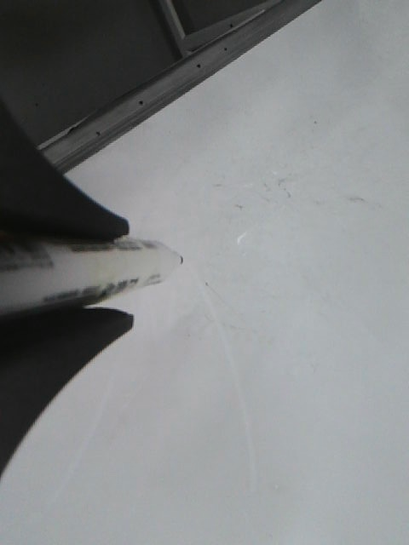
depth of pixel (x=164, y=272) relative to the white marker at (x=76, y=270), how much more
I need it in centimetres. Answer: 15.1
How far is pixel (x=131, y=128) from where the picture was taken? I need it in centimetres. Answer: 28.3
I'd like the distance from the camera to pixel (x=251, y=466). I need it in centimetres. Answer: 20.5
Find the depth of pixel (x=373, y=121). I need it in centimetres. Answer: 33.7
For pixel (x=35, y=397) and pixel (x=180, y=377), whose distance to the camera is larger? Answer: pixel (x=180, y=377)
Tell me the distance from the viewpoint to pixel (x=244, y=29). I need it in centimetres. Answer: 34.9
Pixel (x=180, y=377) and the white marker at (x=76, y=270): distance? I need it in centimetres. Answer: 14.0
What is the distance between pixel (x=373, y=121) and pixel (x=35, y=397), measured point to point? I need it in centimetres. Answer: 34.2
